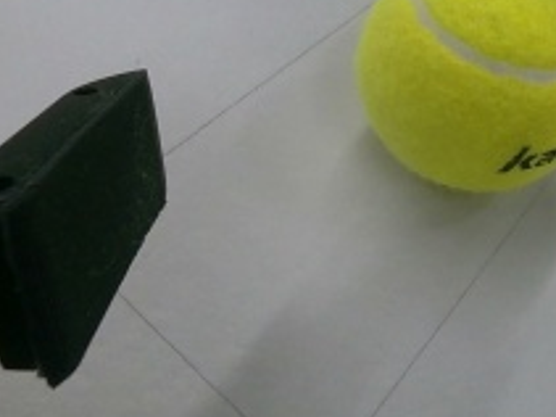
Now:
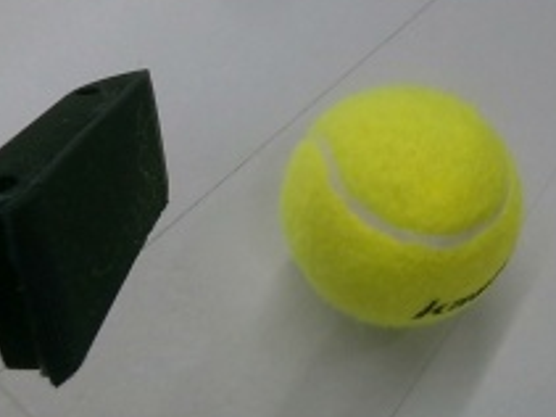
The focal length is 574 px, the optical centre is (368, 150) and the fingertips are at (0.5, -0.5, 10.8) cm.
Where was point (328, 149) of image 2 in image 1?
out of view
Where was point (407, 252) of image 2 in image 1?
[502, 85]
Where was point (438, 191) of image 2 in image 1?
[537, 21]
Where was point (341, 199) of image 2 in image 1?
[431, 32]
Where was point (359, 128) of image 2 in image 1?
out of view
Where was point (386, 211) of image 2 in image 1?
[481, 41]
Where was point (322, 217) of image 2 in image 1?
[410, 53]
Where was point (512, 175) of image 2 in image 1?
out of view
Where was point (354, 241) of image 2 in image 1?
[445, 75]
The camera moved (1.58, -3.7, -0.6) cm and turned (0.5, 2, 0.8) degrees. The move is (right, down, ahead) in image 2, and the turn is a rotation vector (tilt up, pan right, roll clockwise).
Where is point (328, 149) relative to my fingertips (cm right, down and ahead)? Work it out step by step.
Same point in image 1: out of view, so can't triangulate
Depth ≈ 14.3 cm
Right of the camera = (x - centre x) · depth / focal length = (328 - 368) · 14.3 / 574 = -1.0 cm
Down from the camera = (y - centre y) · depth / focal length = (149 - 150) · 14.3 / 574 = 0.0 cm
From the fingertips = (right, down, depth) - fingertips = (-1.0, 0.0, 14.3) - (0.5, -0.5, 10.8) = (-1.5, 0.5, 3.5) cm
Would the fingertips close on that exact spot? no
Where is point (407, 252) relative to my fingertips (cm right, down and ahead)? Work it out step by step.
Same point in image 1: (502, 85)
Lens distortion: small
Without the rotation = (502, 85) rotated by (-0.5, -2, -0.8) degrees = (480, 89)
Shift in y = 89 - 252 = -163 px
Pixels from centre = 89 - 150 = -61 px
Depth = (focal length · move down - pixels from centre · move ahead) / shift = (574 · (-3.7) - (-61) · (-0.6)) / (-163) = (-2123.8 - 36.6) / (-163) = -2160.4 / (-163) = 13.3 cm
Right of the camera = (x - centre x) · depth / focal length = (407 - 368) · 13.3 / 574 = 0.9 cm
Down from the camera = (y - centre y) · depth / focal length = (252 - 150) · 13.3 / 574 = 2.4 cm
From the fingertips = (right, down, depth) - fingertips = (0.9, 2.4, 13.3) - (0.5, -0.5, 10.8) = (0.4, 2.9, 2.5) cm
Would the fingertips close on that exact spot? no
